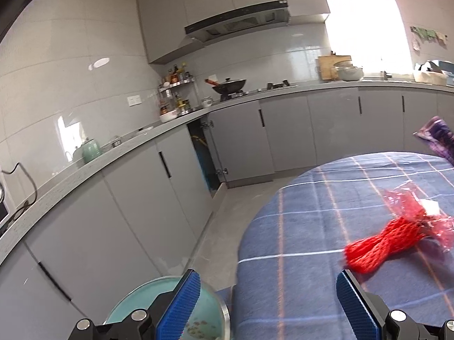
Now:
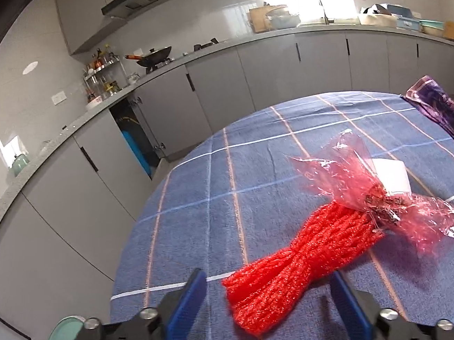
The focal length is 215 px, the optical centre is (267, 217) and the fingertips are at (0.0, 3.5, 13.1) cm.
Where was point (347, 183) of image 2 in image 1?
[408, 207]
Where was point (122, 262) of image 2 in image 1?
[251, 239]
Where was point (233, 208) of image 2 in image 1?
[337, 217]
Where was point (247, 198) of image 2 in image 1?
[345, 213]
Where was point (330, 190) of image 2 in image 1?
[398, 210]
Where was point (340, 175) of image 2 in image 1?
[405, 203]
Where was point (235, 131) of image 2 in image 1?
[328, 170]
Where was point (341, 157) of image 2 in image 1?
[404, 194]
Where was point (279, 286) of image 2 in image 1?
[377, 250]
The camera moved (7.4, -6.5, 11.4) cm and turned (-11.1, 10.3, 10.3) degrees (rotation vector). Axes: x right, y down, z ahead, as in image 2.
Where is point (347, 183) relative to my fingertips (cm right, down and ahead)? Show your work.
Match in image 1: (408, 207)
Lens distortion: too large to triangulate
Estimated depth ≈ 13.8 cm
Right of the camera ≈ 5.4 cm
Down from the camera ≈ -2.3 cm
From the fingertips = (right, down, depth) - fingertips = (5.4, -2.3, 13.8) - (0.0, 3.5, 13.1) = (5.4, -5.8, 0.7) cm
Between the fingers? no
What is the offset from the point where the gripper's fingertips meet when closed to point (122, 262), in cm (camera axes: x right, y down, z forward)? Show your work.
Match in image 1: (251, 239)
Lens distortion: too large to triangulate
Estimated depth ≈ 18.2 cm
Right of the camera ≈ -15.1 cm
Down from the camera ≈ 4.7 cm
From the fingertips = (right, down, depth) - fingertips = (-15.1, 4.7, 18.2) - (0.0, 3.5, 13.1) = (-15.1, 1.2, 5.1) cm
Between the fingers? no
